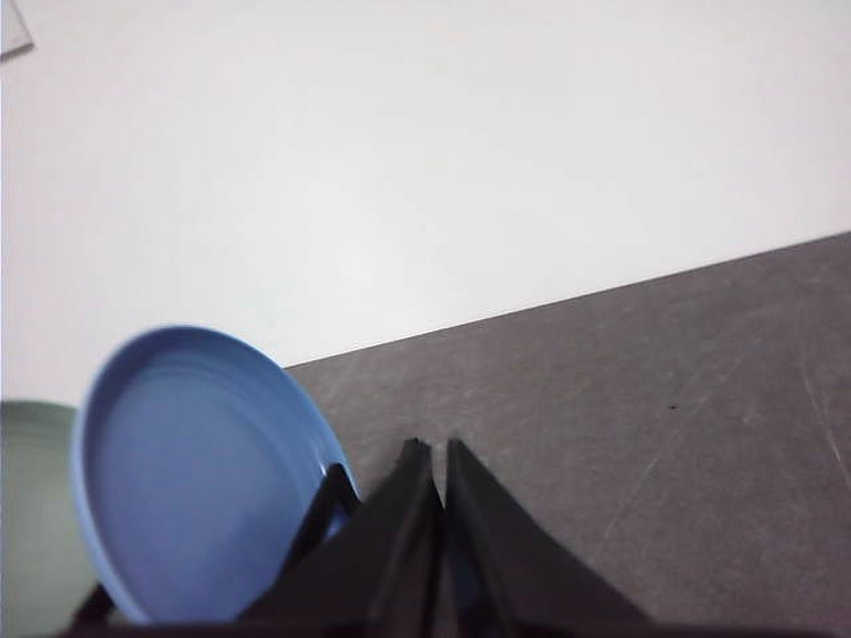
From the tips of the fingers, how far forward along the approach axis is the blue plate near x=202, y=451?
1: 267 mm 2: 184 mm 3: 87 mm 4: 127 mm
2
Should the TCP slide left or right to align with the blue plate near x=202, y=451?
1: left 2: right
1
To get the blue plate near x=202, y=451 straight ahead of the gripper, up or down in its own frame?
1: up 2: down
2
